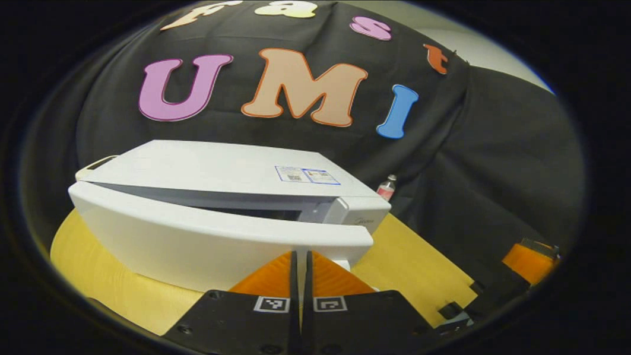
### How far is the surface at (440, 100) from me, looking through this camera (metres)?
0.64

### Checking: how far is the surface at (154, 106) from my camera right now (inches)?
15

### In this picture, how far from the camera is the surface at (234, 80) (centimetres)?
44

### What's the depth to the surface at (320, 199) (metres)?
0.22

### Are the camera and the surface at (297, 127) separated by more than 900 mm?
No.

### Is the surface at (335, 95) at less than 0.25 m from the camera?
No.

